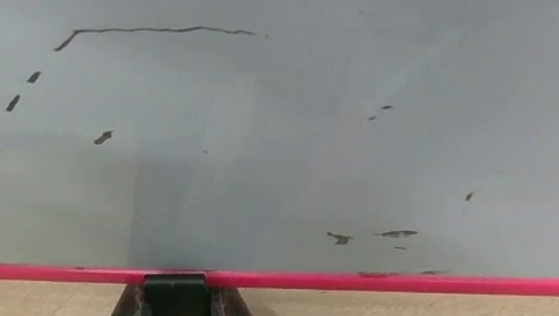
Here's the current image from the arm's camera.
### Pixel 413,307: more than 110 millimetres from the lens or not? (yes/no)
Yes.

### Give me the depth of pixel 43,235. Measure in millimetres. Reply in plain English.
Maybe 152 millimetres.

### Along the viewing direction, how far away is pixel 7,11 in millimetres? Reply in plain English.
161 millimetres.

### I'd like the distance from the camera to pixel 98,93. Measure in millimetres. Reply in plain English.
Approximately 156 millimetres.

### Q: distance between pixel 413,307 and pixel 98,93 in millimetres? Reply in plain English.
About 98 millimetres apart.

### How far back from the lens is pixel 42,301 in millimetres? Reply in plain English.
152 millimetres, roughly.

